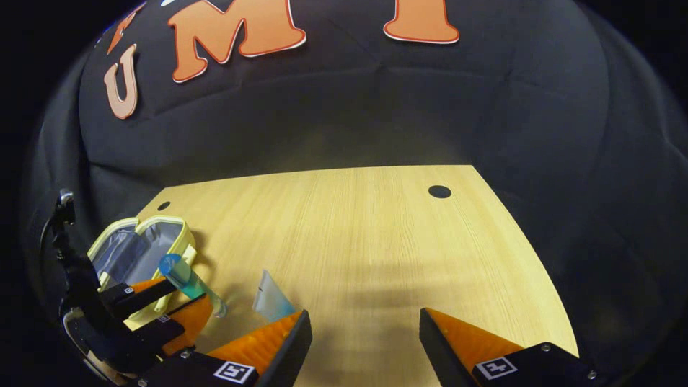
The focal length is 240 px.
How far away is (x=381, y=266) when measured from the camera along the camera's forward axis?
1.134ft

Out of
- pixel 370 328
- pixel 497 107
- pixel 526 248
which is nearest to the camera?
pixel 370 328

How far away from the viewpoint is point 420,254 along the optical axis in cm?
35.4

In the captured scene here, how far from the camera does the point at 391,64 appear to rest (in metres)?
0.407

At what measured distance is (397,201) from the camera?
0.483 meters

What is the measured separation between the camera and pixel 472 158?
55.9 centimetres

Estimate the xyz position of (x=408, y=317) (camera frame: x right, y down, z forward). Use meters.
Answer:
(0.085, 0.187, 0.261)

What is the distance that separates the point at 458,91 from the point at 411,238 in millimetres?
381

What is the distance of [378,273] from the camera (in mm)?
334

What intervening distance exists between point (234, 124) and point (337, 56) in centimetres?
31.5

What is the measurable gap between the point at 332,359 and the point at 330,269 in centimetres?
16.5

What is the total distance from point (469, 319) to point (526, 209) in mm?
528

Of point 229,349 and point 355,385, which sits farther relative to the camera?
point 355,385

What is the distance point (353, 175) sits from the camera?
0.594 metres

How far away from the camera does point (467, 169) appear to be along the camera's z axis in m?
0.565

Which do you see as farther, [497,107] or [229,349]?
[497,107]

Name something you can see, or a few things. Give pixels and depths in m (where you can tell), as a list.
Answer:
- tube [270, 300]
- bottle [187, 282]: 0.225 m
- suitcase [137, 251]

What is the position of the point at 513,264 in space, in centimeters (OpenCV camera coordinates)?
(28.7, 13.0, 29.7)
